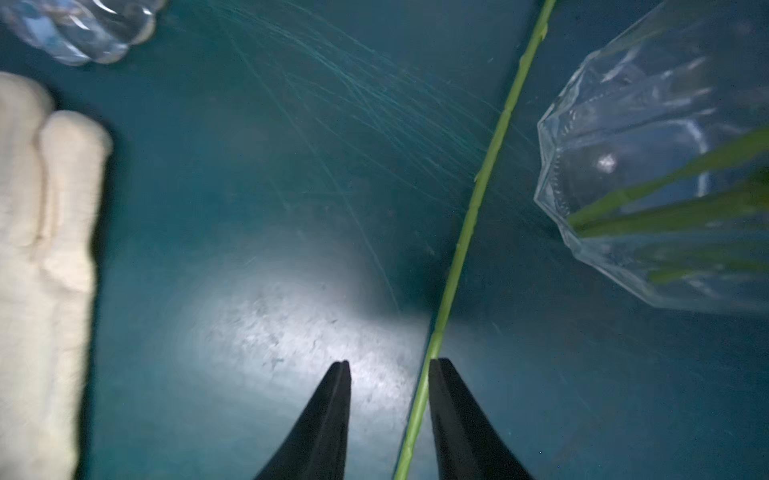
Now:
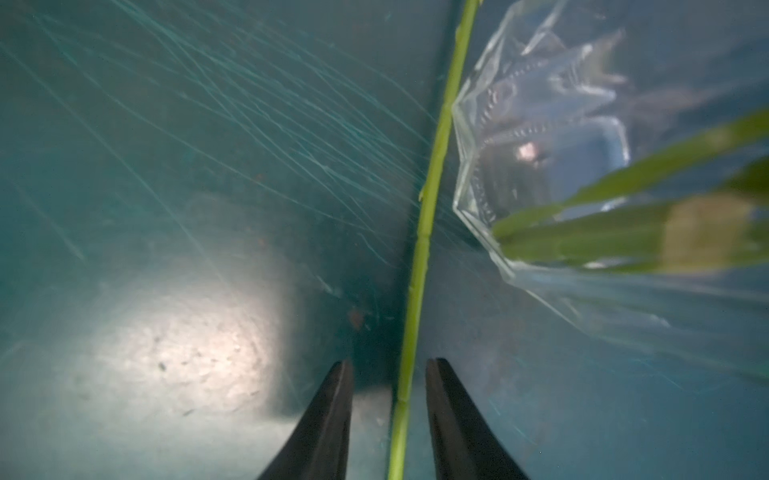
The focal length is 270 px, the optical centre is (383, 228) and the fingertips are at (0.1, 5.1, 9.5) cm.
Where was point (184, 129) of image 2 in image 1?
[352, 137]
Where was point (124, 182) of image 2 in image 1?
[316, 168]
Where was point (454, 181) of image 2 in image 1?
[536, 180]
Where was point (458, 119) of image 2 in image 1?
[542, 132]
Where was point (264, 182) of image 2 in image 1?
[396, 173]
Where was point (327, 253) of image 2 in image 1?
[433, 225]
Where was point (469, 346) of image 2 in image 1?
[543, 319]
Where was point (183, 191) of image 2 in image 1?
[347, 176]
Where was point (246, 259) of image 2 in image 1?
[379, 224]
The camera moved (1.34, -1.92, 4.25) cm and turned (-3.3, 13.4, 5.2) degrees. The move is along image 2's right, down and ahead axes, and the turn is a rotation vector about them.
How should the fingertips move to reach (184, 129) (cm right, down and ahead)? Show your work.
Same point in image 1: (352, 137)
Lens distortion: small
With the camera's turn undone = (352, 137) rotated by (3.3, -13.4, -5.2) degrees = (274, 120)
Disparity in x = 274 - 184 = 90 px
Pixels from centre = 274 - 383 = -109 px
Depth = (focal length * move right - pixels from centre * move ahead) / disparity = (270 * 1.34 - (-109) * 4.25) / 90 = (361.8 - (-463.25)) / 90 = 825.05 / 90 = 9.2 cm
Right of the camera: about -6.8 cm
Down from the camera: about -3.2 cm
Offset = (right, down, depth) - fingertips = (-6.8, -3.2, 9.2) - (0.1, 5.1, 9.5) = (-6.9, -8.3, -0.3) cm
Between the fingers? no
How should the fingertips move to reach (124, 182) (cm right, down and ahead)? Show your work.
Same point in image 1: (316, 168)
Lens distortion: small
With the camera's turn undone = (316, 168) rotated by (3.3, -13.4, -5.2) degrees = (235, 155)
Disparity in x = 235 - 124 = 111 px
Pixels from centre = 235 - 383 = -148 px
Depth = (focal length * move right - pixels from centre * move ahead) / disparity = (270 * 1.34 - (-148) * 4.25) / 111 = (361.8 - (-629)) / 111 = 990.8 / 111 = 8.9 cm
Right of the camera = (x - centre x) * depth / focal length = (124 - 383) * 8.9 / 270 = -8.5 cm
Down from the camera = (y - centre y) * depth / focal length = (182 - 228) * 8.9 / 270 = -1.5 cm
Offset = (right, down, depth) - fingertips = (-8.5, -1.5, 8.9) - (0.1, 5.1, 9.5) = (-8.6, -6.6, -0.6) cm
Between the fingers? no
